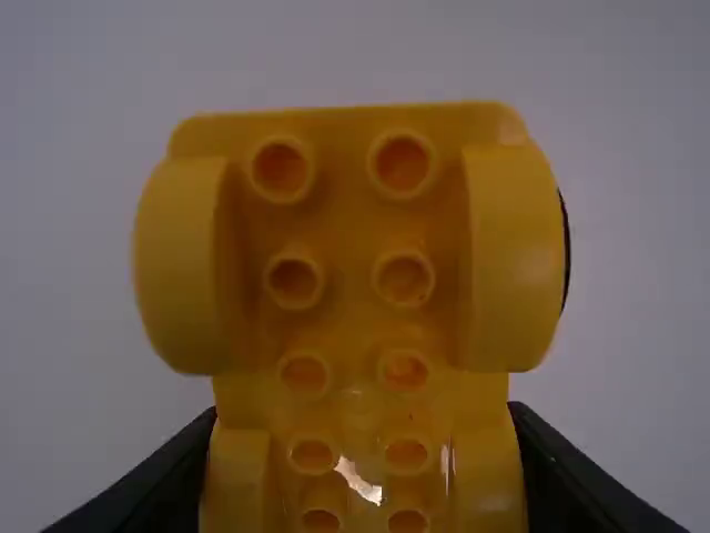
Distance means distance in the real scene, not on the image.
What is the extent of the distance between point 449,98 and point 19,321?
215 mm

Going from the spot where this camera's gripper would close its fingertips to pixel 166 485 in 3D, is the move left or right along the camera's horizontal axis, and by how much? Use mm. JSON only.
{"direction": "left", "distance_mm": 29}

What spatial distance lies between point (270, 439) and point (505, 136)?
0.200ft

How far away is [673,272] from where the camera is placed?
0.625 feet

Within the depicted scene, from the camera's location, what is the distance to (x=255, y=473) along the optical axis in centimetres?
7.0

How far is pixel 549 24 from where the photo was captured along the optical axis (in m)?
0.181

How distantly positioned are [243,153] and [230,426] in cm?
4.5

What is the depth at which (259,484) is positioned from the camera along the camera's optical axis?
0.070 metres

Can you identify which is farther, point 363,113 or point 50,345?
point 50,345

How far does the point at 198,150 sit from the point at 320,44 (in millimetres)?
142

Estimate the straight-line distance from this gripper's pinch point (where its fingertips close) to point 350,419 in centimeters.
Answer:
2.6

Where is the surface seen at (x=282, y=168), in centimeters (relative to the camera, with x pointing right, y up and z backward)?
(-1.1, 1.4, -6.0)

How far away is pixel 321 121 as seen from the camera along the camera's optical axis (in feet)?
0.198

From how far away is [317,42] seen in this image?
0.182 m

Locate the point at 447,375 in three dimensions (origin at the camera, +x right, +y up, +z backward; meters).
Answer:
(0.013, -0.016, -0.068)

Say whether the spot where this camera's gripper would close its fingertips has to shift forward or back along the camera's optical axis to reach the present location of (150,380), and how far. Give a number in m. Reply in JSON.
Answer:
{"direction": "forward", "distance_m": 0.101}

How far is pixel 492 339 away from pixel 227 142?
0.152ft

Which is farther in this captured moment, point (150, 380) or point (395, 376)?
point (150, 380)

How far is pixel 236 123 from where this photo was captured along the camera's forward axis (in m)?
0.062

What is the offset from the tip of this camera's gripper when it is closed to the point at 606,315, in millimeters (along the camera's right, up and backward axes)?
(108, 14, -98)

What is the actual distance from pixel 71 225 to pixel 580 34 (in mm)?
235

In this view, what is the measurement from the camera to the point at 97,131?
0.186m

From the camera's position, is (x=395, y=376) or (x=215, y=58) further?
(x=215, y=58)

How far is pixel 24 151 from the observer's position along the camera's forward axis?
18.7 cm

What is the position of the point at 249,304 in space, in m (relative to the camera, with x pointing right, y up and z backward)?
(-0.017, -0.005, -0.065)
